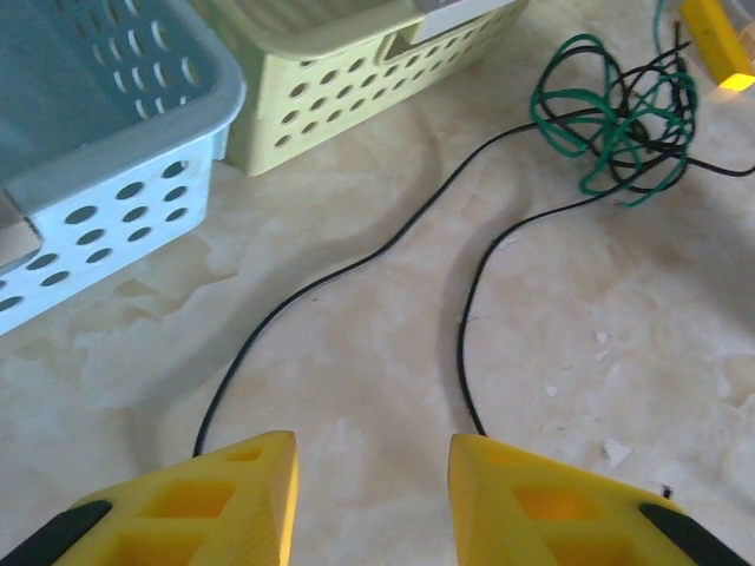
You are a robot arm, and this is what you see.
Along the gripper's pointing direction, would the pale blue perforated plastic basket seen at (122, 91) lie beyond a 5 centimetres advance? yes
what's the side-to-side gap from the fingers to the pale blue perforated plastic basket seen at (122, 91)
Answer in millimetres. 101 millimetres left
